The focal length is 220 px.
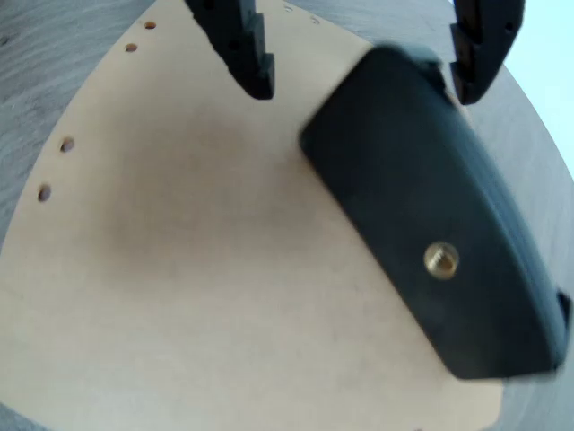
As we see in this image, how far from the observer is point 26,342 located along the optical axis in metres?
0.101

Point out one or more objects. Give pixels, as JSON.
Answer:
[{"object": "board", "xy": [197, 250]}, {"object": "black block", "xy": [440, 233]}]
